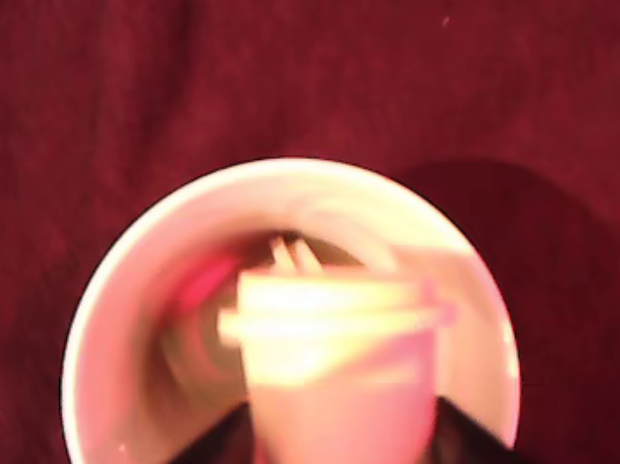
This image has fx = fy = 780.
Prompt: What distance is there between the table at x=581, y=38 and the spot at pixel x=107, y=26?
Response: ~0.138 m

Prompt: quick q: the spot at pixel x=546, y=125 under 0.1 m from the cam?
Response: No

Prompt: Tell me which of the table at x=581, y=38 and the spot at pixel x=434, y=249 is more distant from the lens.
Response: The table at x=581, y=38

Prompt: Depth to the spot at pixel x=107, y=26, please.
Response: ~0.222 m

